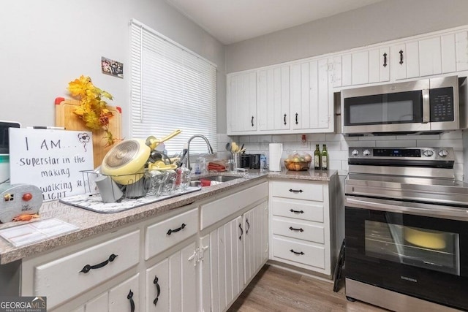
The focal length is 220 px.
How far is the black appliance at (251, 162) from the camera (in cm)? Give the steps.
Edge pixels: (240, 161), (260, 161)
Physical span ≈ 24.5 cm
Apparent span = 260 − 240 = 20 px
Depth = focal length × physical span ÷ apparent span = 220 × 24.5 ÷ 20 = 269.5 cm
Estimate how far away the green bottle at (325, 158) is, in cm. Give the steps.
Edge pixels: (325, 144), (324, 170)
Physical span ≈ 28.5 cm
Apparent span = √((325 − 324)² + (170 − 144)²) = 26 px
Depth = focal length × physical span ÷ apparent span = 220 × 28.5 ÷ 26 = 241.2 cm
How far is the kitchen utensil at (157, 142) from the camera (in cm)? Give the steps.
Edge pixels: (150, 148), (180, 129)
Physical span ≈ 20.0 cm
Apparent span = √((180 − 150)² + (148 − 129)²) = 36 px
Depth = focal length × physical span ÷ apparent span = 220 × 20.0 ÷ 36 = 122.2 cm
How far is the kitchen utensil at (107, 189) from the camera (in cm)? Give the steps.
Edge pixels: (103, 175), (113, 202)
Physical span ≈ 14.1 cm
Apparent span = √((113 − 103)² + (202 − 175)²) = 29 px
Depth = focal length × physical span ÷ apparent span = 220 × 14.1 ÷ 29 = 107.0 cm
